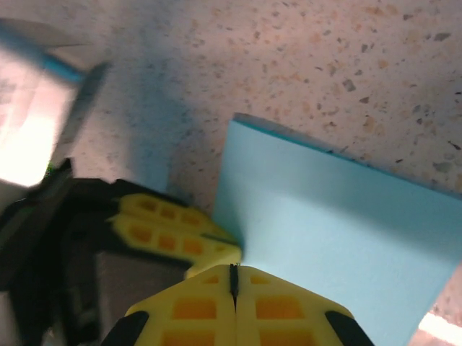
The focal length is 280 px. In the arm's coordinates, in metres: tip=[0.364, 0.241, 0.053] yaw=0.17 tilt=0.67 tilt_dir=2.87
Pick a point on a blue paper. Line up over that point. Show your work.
Blue paper: at (366, 238)
Where the gripper would land: (291, 238)
Gap right in the image ~ 0.031 m
Gap up in the image ~ 0.007 m
Image right, in the arm's axes = (cos(yaw), sin(yaw)) = (cos(0.17), sin(0.17)) = (0.986, 0.169)
Image up, in the arm's axes = (-sin(yaw), cos(yaw)) = (-0.169, 0.986)
Move = gap right * image right + gap up * image up = 0.031 * (0.986, 0.169) + 0.007 * (-0.169, 0.986) = (0.029, 0.012) m
New position = tip + move = (0.364, 0.241) + (0.029, 0.012) = (0.393, 0.253) m
Distance to move = sqrt(0.029**2 + 0.012**2) = 0.031 m
Lined up to begin with (within 0.02 m)? 0.031 >= 0.02, so no
